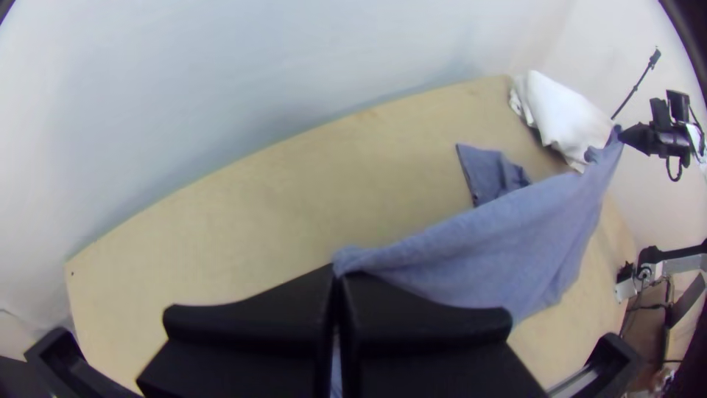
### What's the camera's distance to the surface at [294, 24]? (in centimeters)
26.2 centimeters.

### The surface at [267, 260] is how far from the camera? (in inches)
11.2 inches.

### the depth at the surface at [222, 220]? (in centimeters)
30.2 centimeters.

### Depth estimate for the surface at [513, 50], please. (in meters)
0.653 meters.

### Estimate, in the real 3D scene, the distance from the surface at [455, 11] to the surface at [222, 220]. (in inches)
23.2 inches.

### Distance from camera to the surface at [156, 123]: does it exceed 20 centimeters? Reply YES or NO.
YES.

